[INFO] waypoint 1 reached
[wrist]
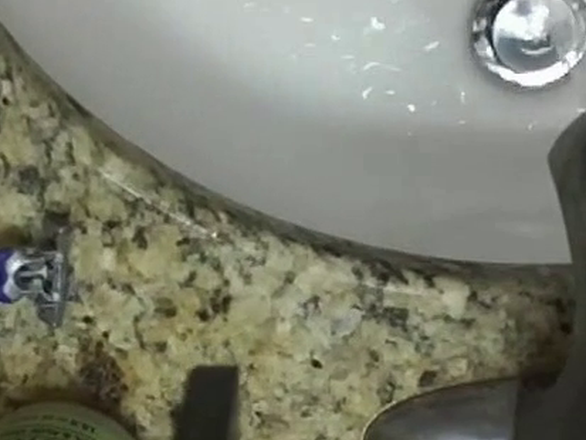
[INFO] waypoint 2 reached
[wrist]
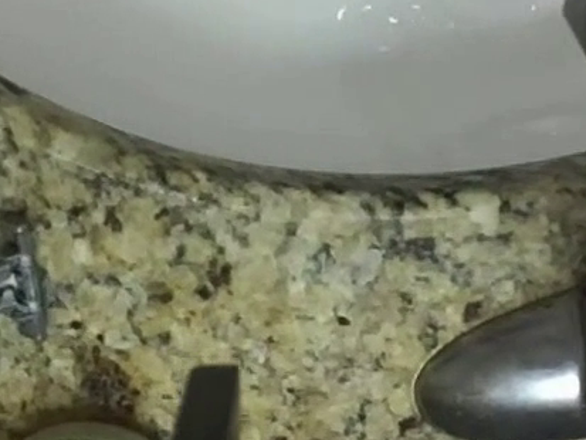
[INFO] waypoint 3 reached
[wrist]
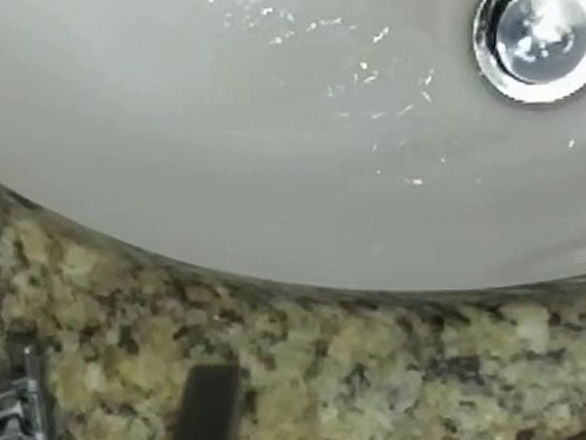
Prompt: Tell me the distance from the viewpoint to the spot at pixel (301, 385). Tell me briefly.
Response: Roughly 278 mm.

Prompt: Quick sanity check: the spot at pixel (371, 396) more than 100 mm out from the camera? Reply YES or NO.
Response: YES

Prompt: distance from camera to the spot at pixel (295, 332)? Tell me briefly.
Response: Approximately 275 mm.

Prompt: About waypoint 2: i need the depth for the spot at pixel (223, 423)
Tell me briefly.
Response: The spot at pixel (223, 423) sits about 135 mm away.

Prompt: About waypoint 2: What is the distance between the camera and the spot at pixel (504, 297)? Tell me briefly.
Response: Depth: 312 mm.

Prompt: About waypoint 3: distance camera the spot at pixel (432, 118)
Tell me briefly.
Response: About 278 mm.

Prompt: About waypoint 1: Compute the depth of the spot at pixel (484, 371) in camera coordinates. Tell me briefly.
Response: About 361 mm from the camera.

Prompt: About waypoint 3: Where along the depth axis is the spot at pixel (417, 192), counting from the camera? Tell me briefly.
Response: Maybe 282 mm.

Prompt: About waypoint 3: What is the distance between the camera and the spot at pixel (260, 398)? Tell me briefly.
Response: 280 mm, roughly.

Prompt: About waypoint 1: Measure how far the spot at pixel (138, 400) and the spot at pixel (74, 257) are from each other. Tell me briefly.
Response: approx 60 mm

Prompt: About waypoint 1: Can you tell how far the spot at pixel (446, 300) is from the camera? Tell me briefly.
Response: Somewhere near 352 mm.

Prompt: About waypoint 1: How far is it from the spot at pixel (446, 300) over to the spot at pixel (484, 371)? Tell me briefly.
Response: I get 31 mm.

